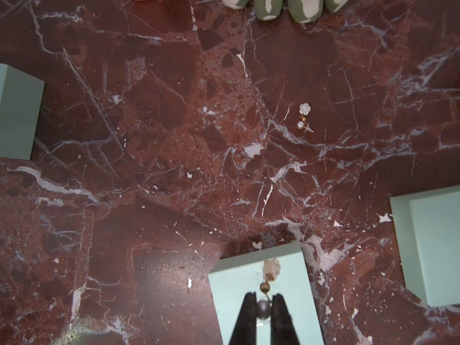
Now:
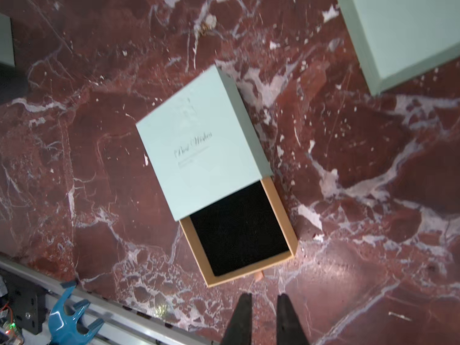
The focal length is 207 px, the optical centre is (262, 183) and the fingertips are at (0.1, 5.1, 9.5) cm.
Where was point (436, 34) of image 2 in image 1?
out of view
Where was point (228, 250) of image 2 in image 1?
out of view
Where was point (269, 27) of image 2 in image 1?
[336, 209]
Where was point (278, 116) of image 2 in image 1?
[331, 281]
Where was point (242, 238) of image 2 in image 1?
out of view
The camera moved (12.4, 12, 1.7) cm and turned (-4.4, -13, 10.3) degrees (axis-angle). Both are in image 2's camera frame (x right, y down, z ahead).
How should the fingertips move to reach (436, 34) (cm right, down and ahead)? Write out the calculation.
Same point in image 1: out of view, so can't triangulate
Depth ≈ 12.2 cm
Right of the camera ≈ 10.3 cm
Down from the camera ≈ -8.2 cm
Offset = (right, down, depth) - fingertips = (10.3, -8.2, 12.2) - (0.1, 5.1, 9.5) = (10.2, -13.3, 2.7) cm
Would the fingertips close on that exact spot? no
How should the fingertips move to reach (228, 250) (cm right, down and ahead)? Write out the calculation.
Same point in image 1: out of view, so can't triangulate
Depth ≈ 19.3 cm
Right of the camera ≈ -3.1 cm
Down from the camera ≈ 5.8 cm
Offset = (right, down, depth) - fingertips = (-3.1, 5.8, 19.3) - (0.1, 5.1, 9.5) = (-3.2, 0.7, 9.8) cm
Would the fingertips close on that exact spot? no
